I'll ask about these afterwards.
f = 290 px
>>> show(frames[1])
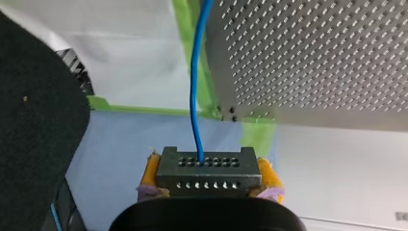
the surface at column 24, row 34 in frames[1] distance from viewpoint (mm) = 565
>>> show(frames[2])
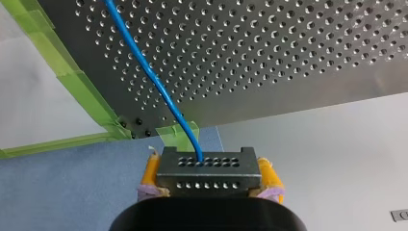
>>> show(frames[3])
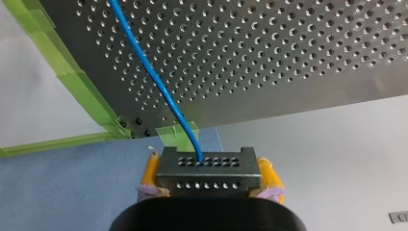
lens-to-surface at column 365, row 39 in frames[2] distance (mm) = 340
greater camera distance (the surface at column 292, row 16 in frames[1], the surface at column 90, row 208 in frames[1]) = surface at column 90, row 208 in frames[1]
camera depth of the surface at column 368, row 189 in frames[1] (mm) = 919
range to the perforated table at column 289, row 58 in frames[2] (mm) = 365
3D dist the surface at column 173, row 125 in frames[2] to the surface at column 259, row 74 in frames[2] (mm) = 168
